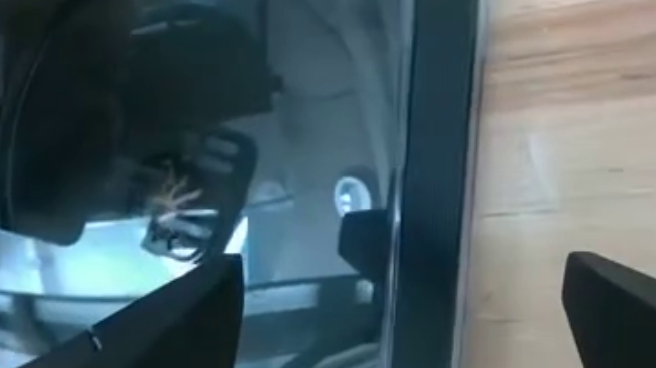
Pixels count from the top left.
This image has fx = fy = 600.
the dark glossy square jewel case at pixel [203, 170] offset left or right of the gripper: 5 centimetres to the left
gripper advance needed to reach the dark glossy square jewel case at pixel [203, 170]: 4 centimetres
